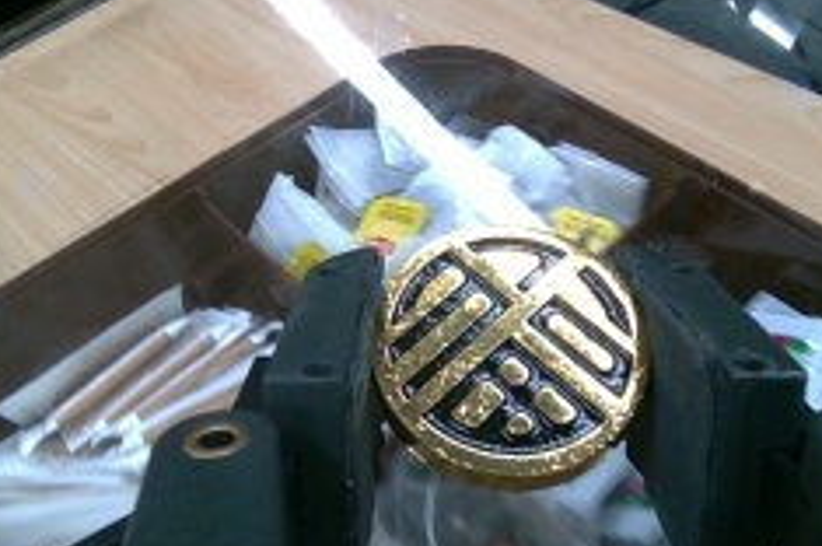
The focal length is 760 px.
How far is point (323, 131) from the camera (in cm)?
30.2
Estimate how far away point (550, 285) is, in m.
0.092
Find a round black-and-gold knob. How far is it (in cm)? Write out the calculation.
Location: (508, 362)
Opposite edges: (510, 229), (510, 488)
Size in pixels = 488 - 229 = 259 px
True size ≈ 3.1 cm
Depth = focal length · true size / size in pixels = 760 · 3.1 / 259 = 9.1 cm
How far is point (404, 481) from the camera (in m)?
0.202
